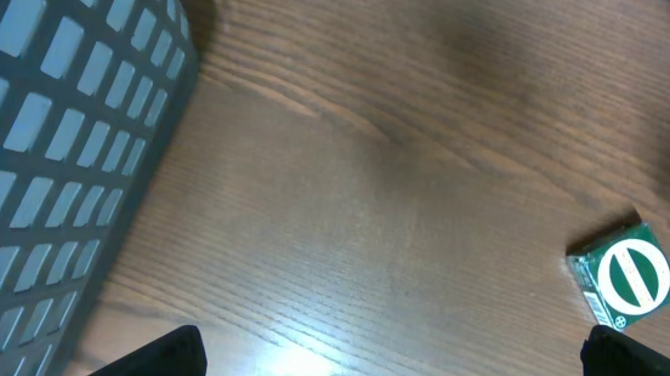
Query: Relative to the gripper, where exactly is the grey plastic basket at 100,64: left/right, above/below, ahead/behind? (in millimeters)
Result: Left by 147 millimetres / up by 51 millimetres / forward by 140 millimetres.
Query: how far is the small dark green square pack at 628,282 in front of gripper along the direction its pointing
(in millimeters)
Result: Approx. 170 millimetres.
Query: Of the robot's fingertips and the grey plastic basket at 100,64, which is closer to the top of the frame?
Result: The grey plastic basket at 100,64.
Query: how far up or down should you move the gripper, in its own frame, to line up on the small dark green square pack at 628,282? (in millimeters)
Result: Down by 106 millimetres.
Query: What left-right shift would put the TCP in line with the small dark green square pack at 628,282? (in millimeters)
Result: Right by 179 millimetres.
